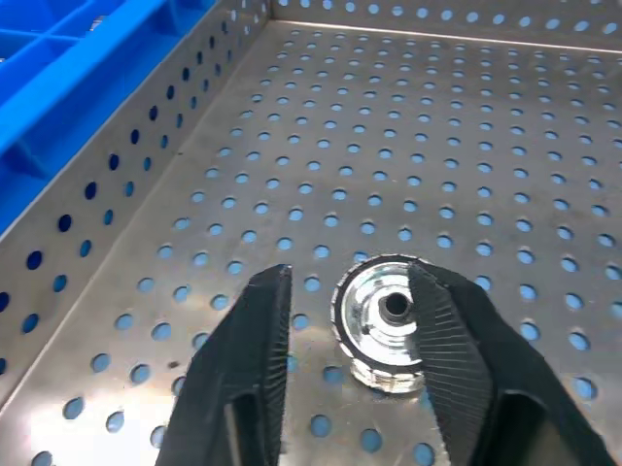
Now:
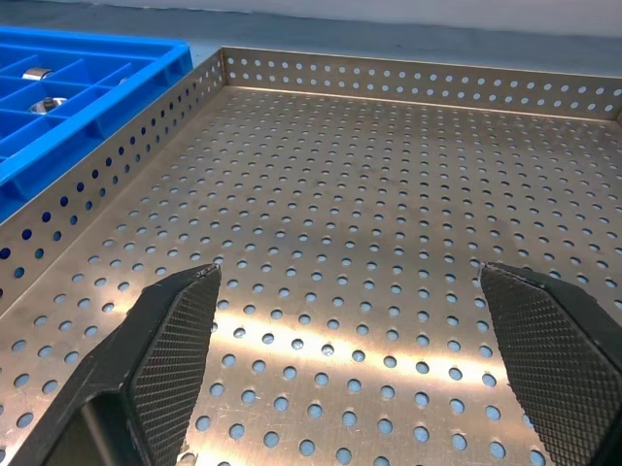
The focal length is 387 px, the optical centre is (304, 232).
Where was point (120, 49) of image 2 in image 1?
out of view
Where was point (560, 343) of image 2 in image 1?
on the gripper
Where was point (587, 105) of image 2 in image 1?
out of view
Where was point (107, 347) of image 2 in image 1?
on the gripper
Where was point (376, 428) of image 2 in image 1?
out of view
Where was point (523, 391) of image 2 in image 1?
on the gripper
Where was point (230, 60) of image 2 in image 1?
out of view
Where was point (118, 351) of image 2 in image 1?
on the gripper
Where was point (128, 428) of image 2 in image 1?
on the gripper
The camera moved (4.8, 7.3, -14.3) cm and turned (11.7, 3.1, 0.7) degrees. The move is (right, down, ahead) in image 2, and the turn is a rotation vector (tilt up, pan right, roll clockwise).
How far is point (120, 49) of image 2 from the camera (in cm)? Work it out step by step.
Match in image 1: out of view, so can't triangulate
Depth ~ 40.2 cm
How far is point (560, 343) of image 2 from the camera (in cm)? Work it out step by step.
Match in image 1: it moves with the camera, so can't triangulate
Depth ~ 7.1 cm
